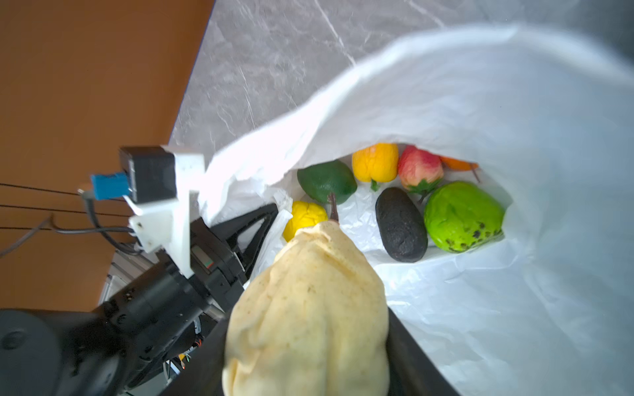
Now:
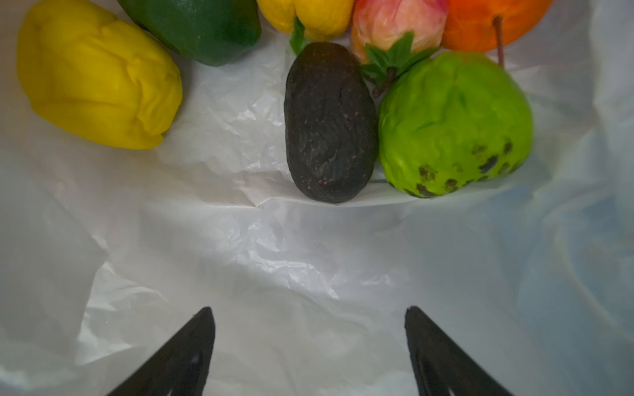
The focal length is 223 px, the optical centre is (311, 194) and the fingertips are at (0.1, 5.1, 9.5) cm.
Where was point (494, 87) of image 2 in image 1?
[468, 201]
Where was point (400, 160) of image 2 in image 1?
[437, 238]
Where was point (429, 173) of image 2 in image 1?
[450, 242]
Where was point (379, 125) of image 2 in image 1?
[424, 223]
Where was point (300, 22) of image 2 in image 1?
[373, 180]
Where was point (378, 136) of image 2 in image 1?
[425, 227]
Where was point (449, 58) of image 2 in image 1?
[446, 191]
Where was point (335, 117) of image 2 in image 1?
[400, 225]
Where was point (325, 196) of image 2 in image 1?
[405, 260]
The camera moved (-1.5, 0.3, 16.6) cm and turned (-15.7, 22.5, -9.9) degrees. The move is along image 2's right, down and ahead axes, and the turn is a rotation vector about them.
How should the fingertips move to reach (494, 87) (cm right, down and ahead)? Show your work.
Match in image 1: (468, 201)
Lens distortion: small
Corrected for the turn = (468, 201) rotated by (15.7, -22.5, 9.9) degrees = (364, 159)
Disparity in x = 364 − 494 = -130 px
Pixels from centre = 364 − 311 = 53 px
Depth = (focal length × move right − pixels from centre × move ahead) ÷ disparity = (223 × (-1.5) − 53 × 16.6) ÷ (-130) = (-334.5 − 879.8) ÷ (-130) = -1214.3 ÷ (-130) = 9.3 cm
Right of the camera ≈ 7.7 cm
Down from the camera ≈ -4.2 cm
From the fingertips = (right, down, depth) − fingertips = (7.7, -4.2, 9.3) − (0.1, 5.1, 9.5) = (7.6, -9.3, -0.2) cm
Is that point where the fingertips would close? no
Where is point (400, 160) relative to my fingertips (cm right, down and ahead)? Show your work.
Match in image 1: (437, 238)
Lens distortion: small
Corrected for the turn = (437, 238) rotated by (15.7, -22.5, 9.9) degrees = (334, 185)
Disparity in x = 334 − 400 = -66 px
Pixels from centre = 334 − 311 = 23 px
Depth = (focal length × move right − pixels from centre × move ahead) ÷ disparity = (223 × (-1.5) − 23 × 16.6) ÷ (-66) = (-334.5 − 381.8) ÷ (-66) = -716.3 ÷ (-66) = 10.9 cm
Right of the camera = (x − centre x) × depth ÷ focal length = (400 − 311) × 10.9 ÷ 223 = 4.4 cm
Down from the camera = (y − centre y) × depth ÷ focal length = (160 − 194) × 10.9 ÷ 223 = -1.7 cm
From the fingertips = (right, down, depth) − fingertips = (4.4, -1.7, 10.9) − (0.1, 5.1, 9.5) = (4.3, -6.8, 1.4) cm
Is that point where the fingertips would close? no
